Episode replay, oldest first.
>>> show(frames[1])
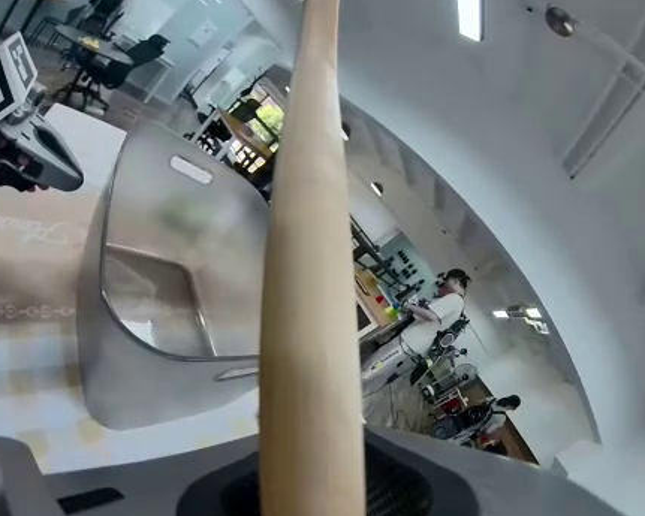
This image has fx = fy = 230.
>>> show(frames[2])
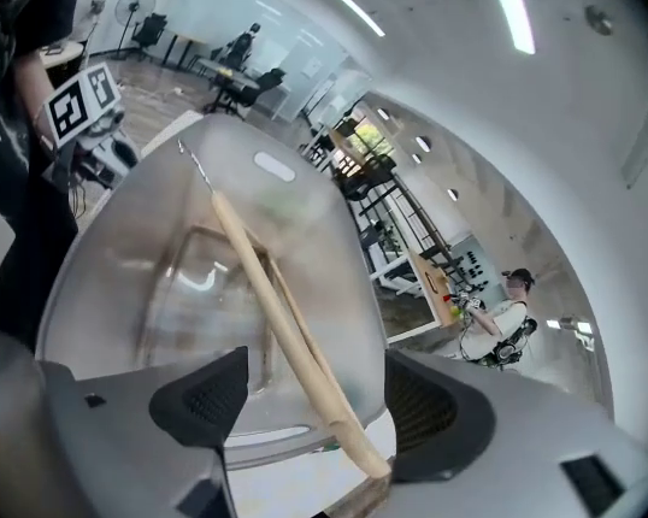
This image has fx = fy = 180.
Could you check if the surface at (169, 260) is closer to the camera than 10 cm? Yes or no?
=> no
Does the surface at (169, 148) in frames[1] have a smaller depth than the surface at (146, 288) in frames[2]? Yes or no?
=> no
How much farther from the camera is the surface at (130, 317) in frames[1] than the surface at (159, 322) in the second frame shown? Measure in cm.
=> 7.4
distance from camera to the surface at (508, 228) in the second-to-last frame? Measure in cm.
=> 215.2
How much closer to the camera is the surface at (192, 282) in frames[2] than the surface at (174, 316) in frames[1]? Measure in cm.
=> 7.8
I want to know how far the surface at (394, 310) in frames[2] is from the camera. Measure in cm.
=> 256.5
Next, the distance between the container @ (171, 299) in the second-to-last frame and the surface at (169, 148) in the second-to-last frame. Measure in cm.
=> 24.1
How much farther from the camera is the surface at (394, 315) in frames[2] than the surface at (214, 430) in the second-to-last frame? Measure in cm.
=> 224.9
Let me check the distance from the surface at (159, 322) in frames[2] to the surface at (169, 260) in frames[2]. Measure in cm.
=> 9.9
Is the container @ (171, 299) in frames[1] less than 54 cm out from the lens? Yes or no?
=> yes
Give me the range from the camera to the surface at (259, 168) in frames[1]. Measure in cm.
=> 278.8
